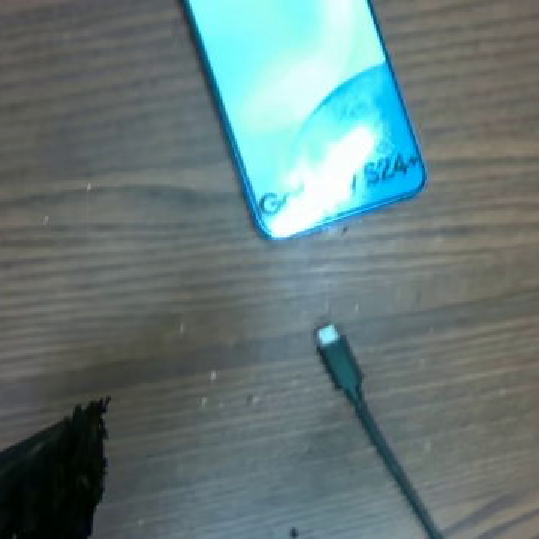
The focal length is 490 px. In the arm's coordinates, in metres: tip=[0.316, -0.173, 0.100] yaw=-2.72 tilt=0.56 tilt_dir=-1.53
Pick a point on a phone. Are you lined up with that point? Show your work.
Phone: pixel (319, 132)
Going straight down, the gripper lands at: (276, 367)
Error right in the picture ≈ 0.014 m
Error up in the picture ≈ 0.095 m
Picture right, in the arm's axes = (cos(yaw), sin(yaw)) = (cos(-2.72), sin(-2.72)) = (-0.912, -0.409)
Picture up, in the arm's axes = (-sin(yaw), cos(yaw)) = (0.409, -0.912)
Move = error right × picture right + error up × picture up = 0.014 × (-0.912, -0.409) + 0.095 × (0.409, -0.912) = (0.026, -0.092) m
Goal = tip + move = (0.316, -0.173) + (0.026, -0.092) = (0.342, -0.265) m
Distance to move = √(0.026² + (-0.092)²) = 0.096 m
Lined up (within 0.02 m)? 0.096 ≥ 0.02, so no
